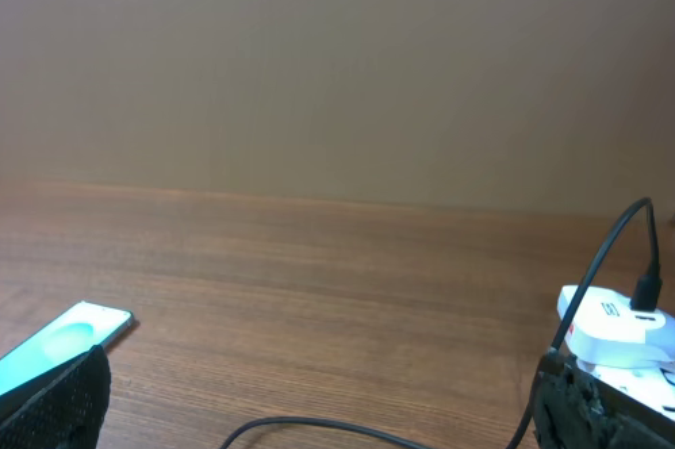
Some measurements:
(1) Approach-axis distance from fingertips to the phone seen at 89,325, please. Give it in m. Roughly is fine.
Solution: About 0.23 metres along the axis.
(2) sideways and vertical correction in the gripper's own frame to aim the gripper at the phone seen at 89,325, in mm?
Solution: The gripper should go 204 millimetres to the left and 175 millimetres down.
